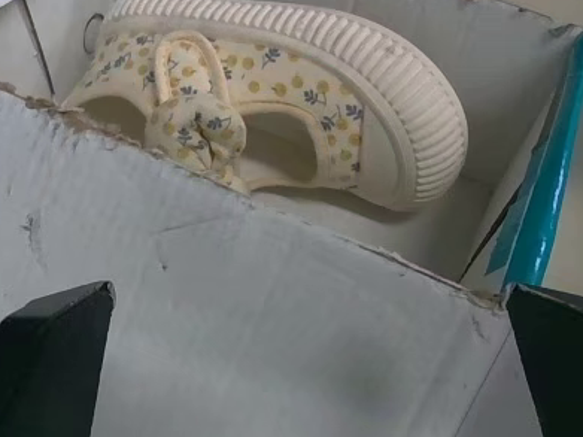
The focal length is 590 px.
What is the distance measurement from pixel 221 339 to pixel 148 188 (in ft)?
0.140

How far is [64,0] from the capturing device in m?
0.259

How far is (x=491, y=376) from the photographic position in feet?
0.436

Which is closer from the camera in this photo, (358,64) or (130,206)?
(130,206)

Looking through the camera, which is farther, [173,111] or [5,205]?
[173,111]

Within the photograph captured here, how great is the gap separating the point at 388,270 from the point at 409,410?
34 millimetres

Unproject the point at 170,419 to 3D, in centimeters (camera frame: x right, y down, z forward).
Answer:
(-3.2, 5.4, 15.1)

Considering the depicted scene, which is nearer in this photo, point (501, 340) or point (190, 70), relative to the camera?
point (501, 340)

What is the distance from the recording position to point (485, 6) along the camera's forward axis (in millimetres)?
231

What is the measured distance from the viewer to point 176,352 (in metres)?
0.150

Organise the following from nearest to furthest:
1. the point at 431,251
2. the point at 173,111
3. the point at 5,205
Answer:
the point at 5,205
the point at 173,111
the point at 431,251

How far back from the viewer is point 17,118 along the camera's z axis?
156 millimetres

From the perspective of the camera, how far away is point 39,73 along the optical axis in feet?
0.855

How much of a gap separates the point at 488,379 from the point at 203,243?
0.075 metres

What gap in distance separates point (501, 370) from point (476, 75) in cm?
15.0

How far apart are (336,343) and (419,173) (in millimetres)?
104

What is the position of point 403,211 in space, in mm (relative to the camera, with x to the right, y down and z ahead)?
(48, -3, 259)

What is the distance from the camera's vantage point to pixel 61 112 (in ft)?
0.510

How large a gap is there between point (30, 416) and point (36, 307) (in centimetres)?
2.1

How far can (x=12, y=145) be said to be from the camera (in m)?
0.157

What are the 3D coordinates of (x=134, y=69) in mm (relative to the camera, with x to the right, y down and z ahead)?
(-61, -58, 233)

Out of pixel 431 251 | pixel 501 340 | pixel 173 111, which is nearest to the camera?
pixel 501 340

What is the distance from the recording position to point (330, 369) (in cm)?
14.2
